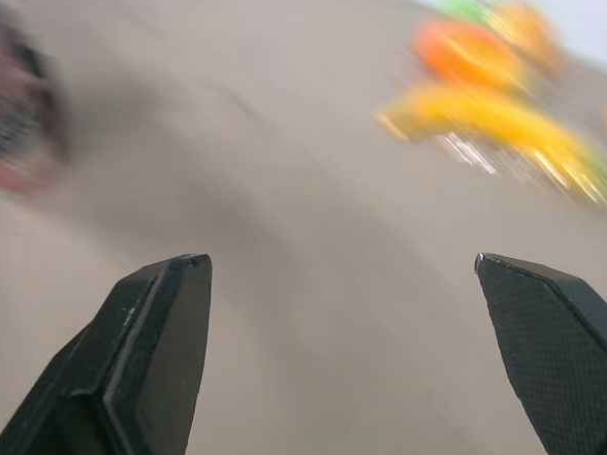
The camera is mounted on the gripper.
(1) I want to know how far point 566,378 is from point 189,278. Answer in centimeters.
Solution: 7.1cm.
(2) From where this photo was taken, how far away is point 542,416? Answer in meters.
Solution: 0.074m.
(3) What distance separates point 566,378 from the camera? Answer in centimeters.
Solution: 6.8cm.
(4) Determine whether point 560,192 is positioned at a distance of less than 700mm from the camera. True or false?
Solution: True.
